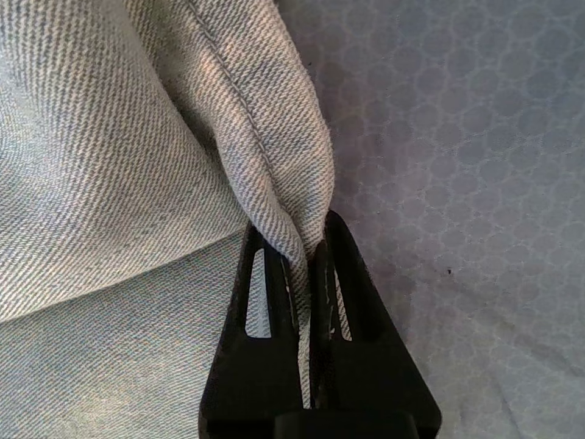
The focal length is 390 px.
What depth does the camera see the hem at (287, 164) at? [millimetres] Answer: 102 millimeters
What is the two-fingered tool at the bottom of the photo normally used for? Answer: Gripping and holding things
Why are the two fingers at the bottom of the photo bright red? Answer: They aren't red; both fingers are black.
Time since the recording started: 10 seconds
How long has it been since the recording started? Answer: It has been 10 seconds since the recording started.
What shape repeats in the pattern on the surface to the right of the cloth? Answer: Hexagons
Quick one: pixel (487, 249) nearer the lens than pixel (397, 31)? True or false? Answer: False
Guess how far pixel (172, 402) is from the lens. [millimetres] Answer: 136 millimeters
